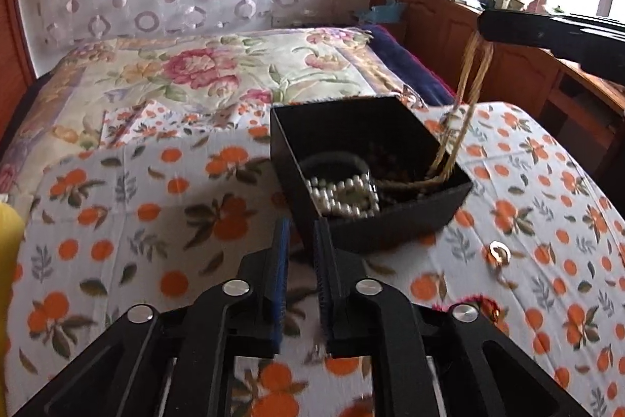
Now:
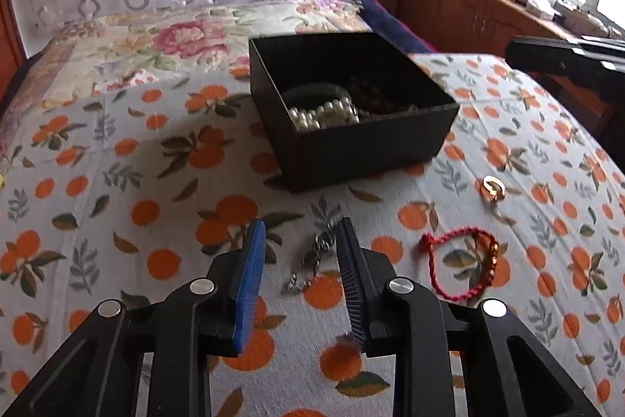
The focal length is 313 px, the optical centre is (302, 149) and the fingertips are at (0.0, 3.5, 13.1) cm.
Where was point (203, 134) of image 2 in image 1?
[225, 202]
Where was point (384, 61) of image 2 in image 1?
[401, 128]
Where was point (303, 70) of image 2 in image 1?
[322, 137]
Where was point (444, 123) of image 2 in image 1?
[458, 201]
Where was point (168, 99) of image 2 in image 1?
[188, 160]
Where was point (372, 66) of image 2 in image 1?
[389, 133]
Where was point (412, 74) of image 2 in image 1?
[428, 145]
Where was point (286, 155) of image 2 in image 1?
[307, 229]
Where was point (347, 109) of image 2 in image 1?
[366, 187]
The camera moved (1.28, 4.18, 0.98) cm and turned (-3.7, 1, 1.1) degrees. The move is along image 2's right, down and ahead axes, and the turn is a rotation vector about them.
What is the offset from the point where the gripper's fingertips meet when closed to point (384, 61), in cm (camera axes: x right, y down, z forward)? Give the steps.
In image 1: (401, 128)
Lens distortion: too large to triangulate
Depth: about 27.8 cm
Right of the camera: about 7.7 cm
Down from the camera: about -8.3 cm
From the fingertips = (right, down, depth) - fingertips = (7.7, -8.3, 27.8) - (0.0, 3.5, 13.1) = (7.7, -11.8, 14.7) cm
If I closed now, would that point be between the fingertips? no
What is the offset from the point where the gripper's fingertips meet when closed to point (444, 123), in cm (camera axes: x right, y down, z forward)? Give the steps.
In image 1: (458, 201)
Lens distortion: too large to triangulate
Depth: about 21.0 cm
Right of the camera: about 10.4 cm
Down from the camera: about -1.9 cm
From the fingertips = (right, down, depth) - fingertips = (10.4, -1.9, 21.0) - (0.0, 3.5, 13.1) = (10.4, -5.4, 7.9) cm
If I closed now, would that point be between the fingertips? no
